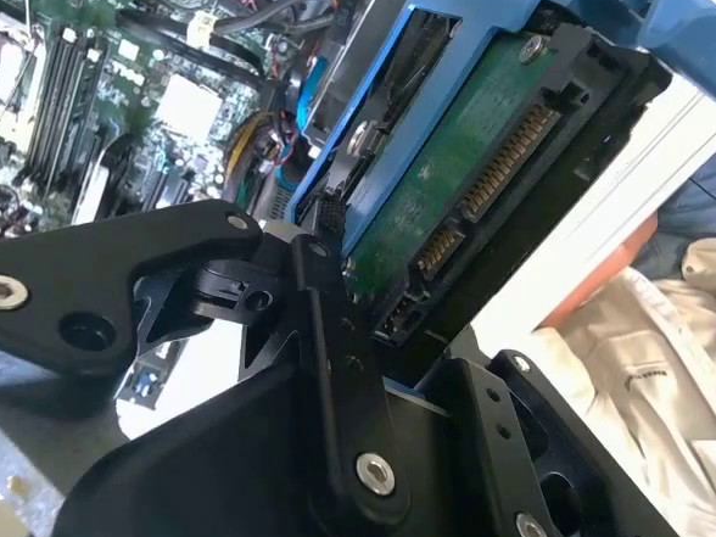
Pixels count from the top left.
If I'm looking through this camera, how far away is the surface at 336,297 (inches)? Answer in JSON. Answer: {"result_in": 3.8}
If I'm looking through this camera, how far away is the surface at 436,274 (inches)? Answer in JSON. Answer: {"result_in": 4.1}
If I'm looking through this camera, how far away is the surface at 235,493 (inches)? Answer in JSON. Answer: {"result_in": 2.4}
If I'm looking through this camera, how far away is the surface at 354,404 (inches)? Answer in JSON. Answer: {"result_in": 2.9}
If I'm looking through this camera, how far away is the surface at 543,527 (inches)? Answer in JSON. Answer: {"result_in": 2.8}
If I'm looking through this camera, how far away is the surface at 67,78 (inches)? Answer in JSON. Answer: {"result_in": 14.9}
